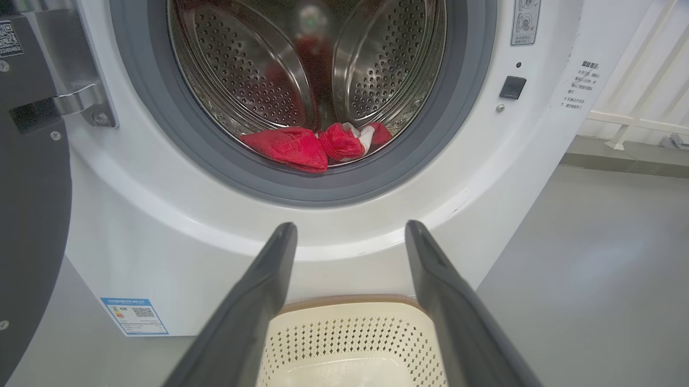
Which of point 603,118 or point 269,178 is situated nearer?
point 269,178

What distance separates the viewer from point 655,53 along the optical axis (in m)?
1.069

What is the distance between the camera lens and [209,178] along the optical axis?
31.3cm

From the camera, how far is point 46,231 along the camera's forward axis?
0.198 meters

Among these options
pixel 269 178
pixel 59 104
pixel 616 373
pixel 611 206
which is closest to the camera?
pixel 59 104

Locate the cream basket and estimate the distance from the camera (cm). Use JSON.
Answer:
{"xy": [350, 346], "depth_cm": 48.7}

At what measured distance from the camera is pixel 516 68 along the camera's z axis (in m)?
0.259

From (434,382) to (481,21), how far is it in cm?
46.9

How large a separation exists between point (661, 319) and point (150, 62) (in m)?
1.251

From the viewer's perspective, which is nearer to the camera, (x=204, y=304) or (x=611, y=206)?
(x=204, y=304)

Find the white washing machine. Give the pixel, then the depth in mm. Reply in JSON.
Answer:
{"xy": [154, 242], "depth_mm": 330}

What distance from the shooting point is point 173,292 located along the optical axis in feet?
1.250

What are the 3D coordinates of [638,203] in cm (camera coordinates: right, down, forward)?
(127.0, 4.2, 113.0)

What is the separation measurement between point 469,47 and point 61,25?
326 mm

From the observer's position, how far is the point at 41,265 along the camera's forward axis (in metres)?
0.195

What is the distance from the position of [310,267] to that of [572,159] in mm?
1416

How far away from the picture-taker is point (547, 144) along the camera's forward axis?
29.4 cm

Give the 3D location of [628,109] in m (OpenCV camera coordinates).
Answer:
(1.301, -0.389, 1.210)

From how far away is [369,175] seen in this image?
13.65 inches
